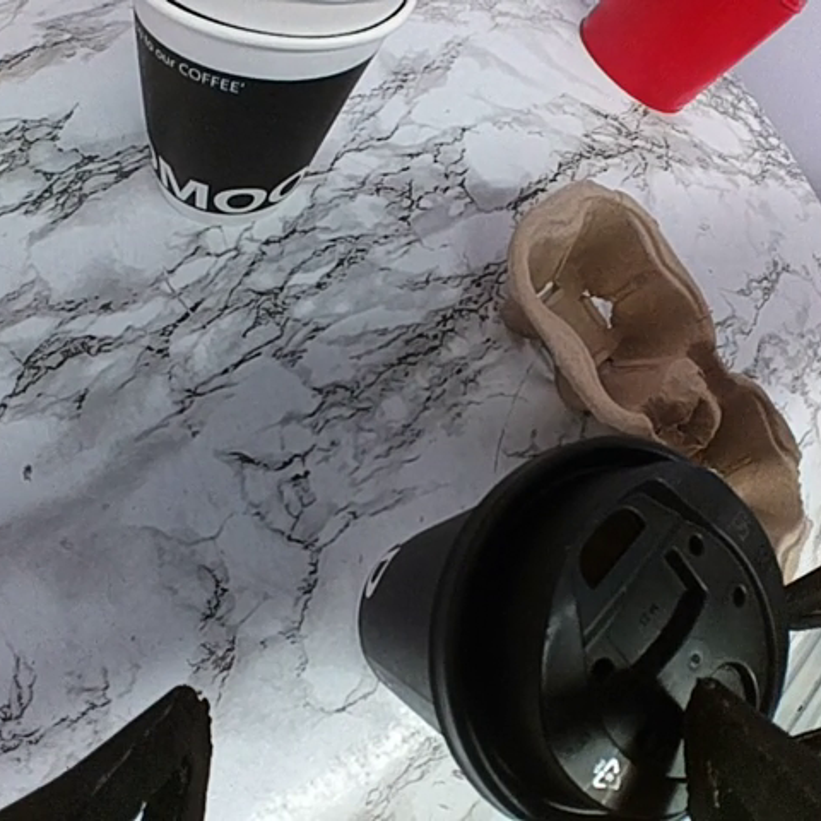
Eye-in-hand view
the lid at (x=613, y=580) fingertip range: 0.039m
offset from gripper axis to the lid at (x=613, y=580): right: 0.029m, then up: 0.022m
